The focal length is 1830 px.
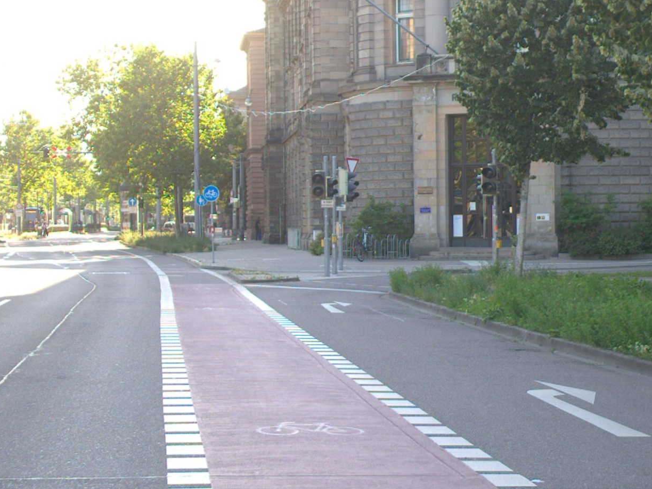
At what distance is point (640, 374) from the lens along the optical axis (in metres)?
19.6

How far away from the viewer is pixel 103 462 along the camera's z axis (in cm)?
1145

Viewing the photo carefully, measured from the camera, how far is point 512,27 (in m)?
37.4

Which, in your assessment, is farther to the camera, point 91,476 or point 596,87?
point 596,87

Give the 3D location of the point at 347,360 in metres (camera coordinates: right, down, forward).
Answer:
(0.24, 1.28, 20.27)

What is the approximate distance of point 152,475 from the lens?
10852mm

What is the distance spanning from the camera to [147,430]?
13291 millimetres

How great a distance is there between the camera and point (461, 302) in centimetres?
3349

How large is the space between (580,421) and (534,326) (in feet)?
38.7

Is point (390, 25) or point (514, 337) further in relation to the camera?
point (390, 25)

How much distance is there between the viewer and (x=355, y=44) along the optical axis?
79196 mm

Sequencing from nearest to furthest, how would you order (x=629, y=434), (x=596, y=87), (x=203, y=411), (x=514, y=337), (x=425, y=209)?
(x=629, y=434), (x=203, y=411), (x=514, y=337), (x=596, y=87), (x=425, y=209)

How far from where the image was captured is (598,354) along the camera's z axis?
22.0 metres

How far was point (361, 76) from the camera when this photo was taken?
79.3 metres

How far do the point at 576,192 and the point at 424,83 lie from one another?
25.9ft

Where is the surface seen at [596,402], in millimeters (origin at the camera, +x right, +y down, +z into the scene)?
(2368, 1376, 15890)

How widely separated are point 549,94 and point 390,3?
35.6 m

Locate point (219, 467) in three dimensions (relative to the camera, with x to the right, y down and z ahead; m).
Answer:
(-0.66, 1.37, 11.31)

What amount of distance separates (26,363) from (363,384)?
165 inches

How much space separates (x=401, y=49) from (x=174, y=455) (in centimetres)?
6150

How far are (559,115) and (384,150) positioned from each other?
35.4 metres

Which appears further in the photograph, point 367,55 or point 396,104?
point 367,55

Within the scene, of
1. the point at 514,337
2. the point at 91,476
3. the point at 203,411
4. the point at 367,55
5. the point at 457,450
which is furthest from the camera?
the point at 367,55
